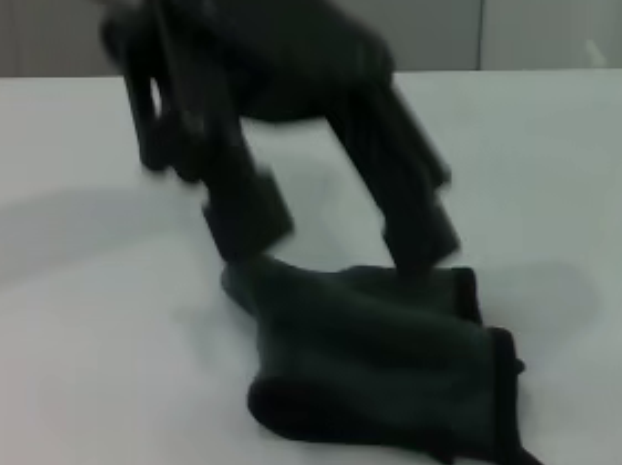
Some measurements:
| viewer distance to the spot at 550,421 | 471 mm |
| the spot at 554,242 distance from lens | 582 mm |
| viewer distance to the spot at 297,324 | 491 mm |
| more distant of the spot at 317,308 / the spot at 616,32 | The spot at 616,32 |
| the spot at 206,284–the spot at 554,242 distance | 153 mm |
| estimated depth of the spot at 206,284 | 549 mm |
